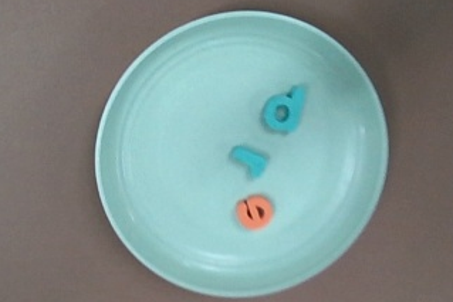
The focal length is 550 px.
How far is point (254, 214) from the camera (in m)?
0.402
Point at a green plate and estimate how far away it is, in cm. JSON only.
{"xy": [188, 101], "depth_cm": 36.8}
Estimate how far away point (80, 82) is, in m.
0.359
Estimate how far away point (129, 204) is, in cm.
37.9
